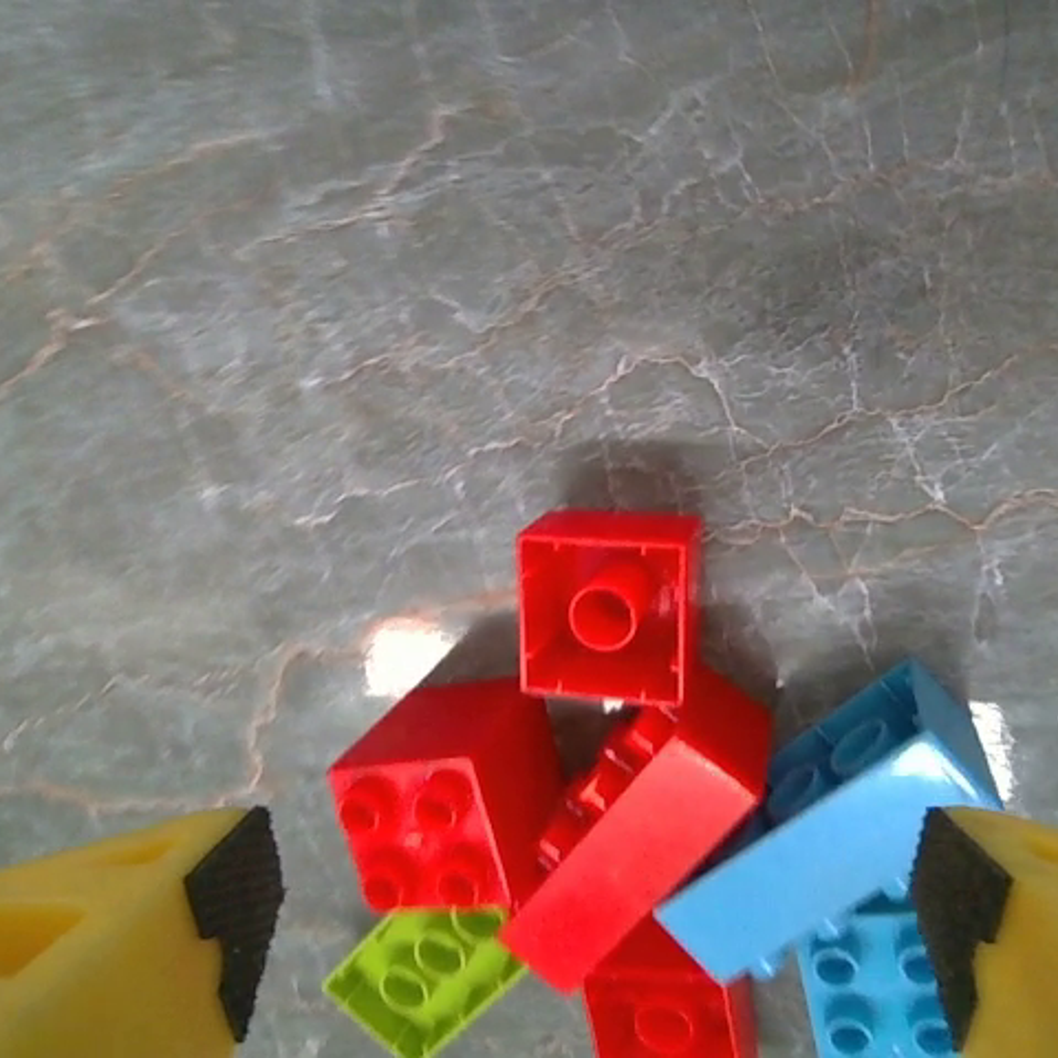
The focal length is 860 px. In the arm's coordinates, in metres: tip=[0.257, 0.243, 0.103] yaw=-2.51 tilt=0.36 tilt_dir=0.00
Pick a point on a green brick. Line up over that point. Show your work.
Green brick: pixel (428, 970)
Where the gripper would land: (710, 613)
Offset right in the image ≈ -0.063 m
Offset up in the image ≈ -0.096 m
Image right, in the arm's axes = (cos(yaw), sin(yaw)) = (cos(-2.51), sin(-2.51)) = (-0.807, -0.590)
Image up, in the arm's axes = (-sin(yaw), cos(yaw)) = (0.590, -0.807)
Move = offset right × image right + offset up × image up = -0.063 × (-0.807, -0.590) + (-0.096) × (0.590, -0.807) = (-0.006, 0.115) m
New position = tip + move = (0.257, 0.243) + (-0.006, 0.115) = (0.251, 0.358) m
Distance to move = √((-0.006)² + 0.115²) = 0.115 m
Lined up before moving (within 0.02 m)? 0.115 ≥ 0.02, so no
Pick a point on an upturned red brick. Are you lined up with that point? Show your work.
Upturned red brick: pixel (607, 607)
Where the gripper would land: (710, 613)
Offset right in the image ≈ -0.019 m
Offset up in the image ≈ 0.001 m
Image right, in the arm's axes = (cos(yaw), sin(yaw)) = (cos(-2.51), sin(-2.51)) = (-0.807, -0.590)
Image up, in the arm's axes = (-sin(yaw), cos(yaw)) = (0.590, -0.807)
Move = offset right × image right + offset up × image up = -0.019 × (-0.807, -0.590) + 0.001 × (0.590, -0.807) = (0.016, 0.010) m
New position = tip + move = (0.257, 0.243) + (0.016, 0.010) = (0.273, 0.253) m
Distance to move = √(0.016² + 0.010²) = 0.019 m
Lined up (within 0.02 m)? 0.019 < 0.02, so yes
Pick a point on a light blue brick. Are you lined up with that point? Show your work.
Light blue brick: pixel (847, 827)
Where the gripper would land: (710, 613)
Offset right in the image ≈ 0.028 m
Offset up in the image ≈ -0.029 m
Image right, in the arm's axes = (cos(yaw), sin(yaw)) = (cos(-2.51), sin(-2.51)) = (-0.807, -0.590)
Image up, in the arm's axes = (-sin(yaw), cos(yaw)) = (0.590, -0.807)
Move = offset right × image right + offset up × image up = 0.028 × (-0.807, -0.590) + (-0.029) × (0.590, -0.807) = (-0.040, 0.007) m
New position = tip + move = (0.257, 0.243) + (-0.040, 0.007) = (0.217, 0.250) m
Distance to move = √((-0.040)² + 0.007²) = 0.041 m
Lined up (within 0.02 m)? 0.041 ≥ 0.02, so no
